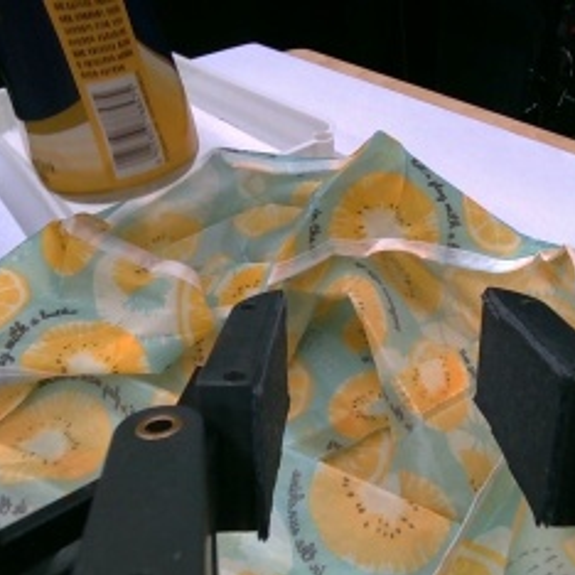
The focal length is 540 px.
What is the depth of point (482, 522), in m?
0.162
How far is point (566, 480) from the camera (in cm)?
7.4
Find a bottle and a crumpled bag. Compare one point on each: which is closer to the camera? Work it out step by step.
Bottle: at (94, 111), depth ≈ 17.6 cm
Crumpled bag: at (359, 227), depth ≈ 21.5 cm
Depths: 17.6 < 21.5
Closer to the camera: bottle
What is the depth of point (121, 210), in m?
0.247
